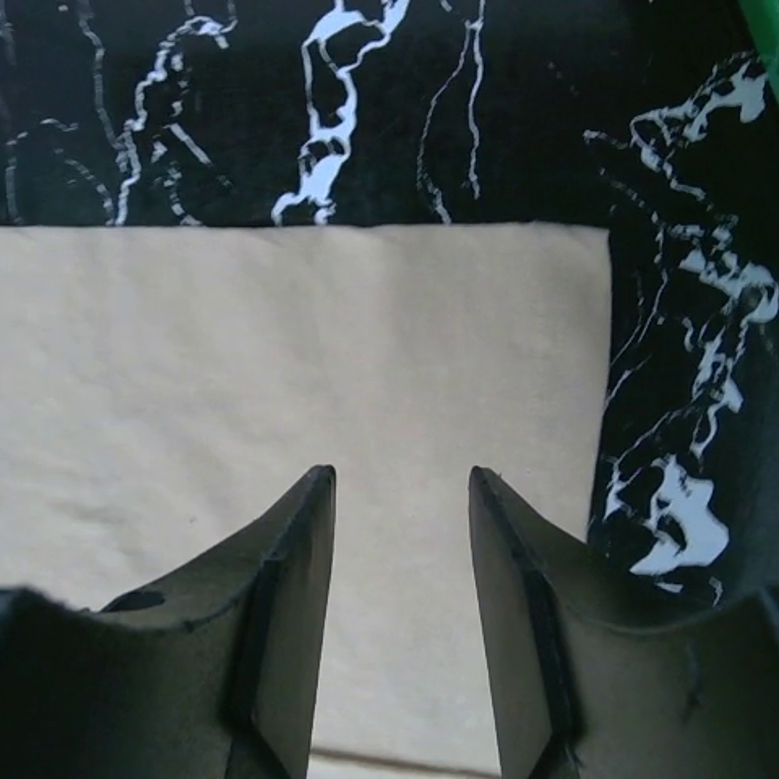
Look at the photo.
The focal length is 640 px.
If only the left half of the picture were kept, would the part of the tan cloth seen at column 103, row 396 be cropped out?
No.
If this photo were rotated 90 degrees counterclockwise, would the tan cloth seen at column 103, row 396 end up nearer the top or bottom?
Bottom.
